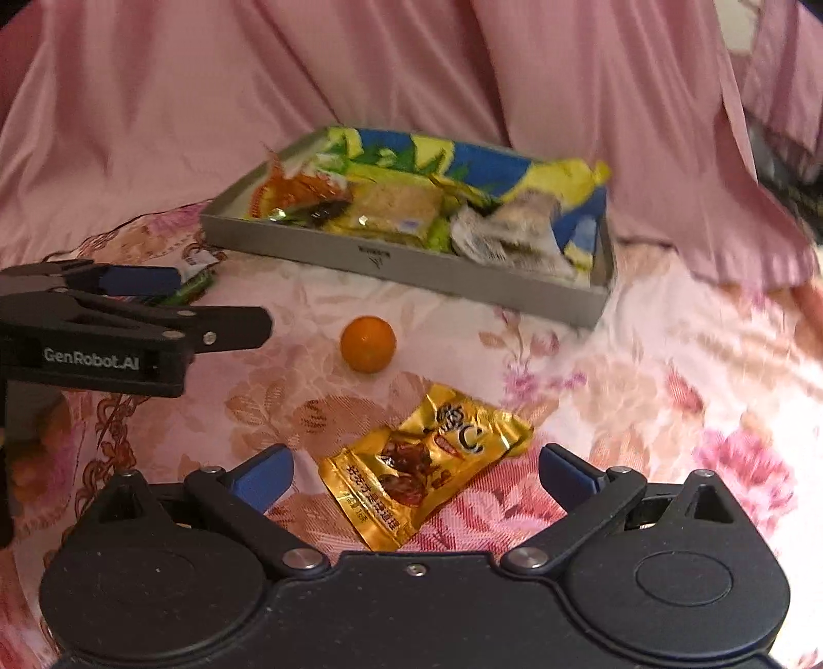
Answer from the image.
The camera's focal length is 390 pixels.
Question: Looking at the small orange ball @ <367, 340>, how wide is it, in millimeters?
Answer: 34mm.

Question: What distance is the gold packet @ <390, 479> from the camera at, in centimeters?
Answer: 19.5cm.

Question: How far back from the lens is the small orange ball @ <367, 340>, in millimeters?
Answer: 226mm.

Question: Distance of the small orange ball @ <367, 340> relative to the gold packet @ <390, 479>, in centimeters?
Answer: 8.2cm.

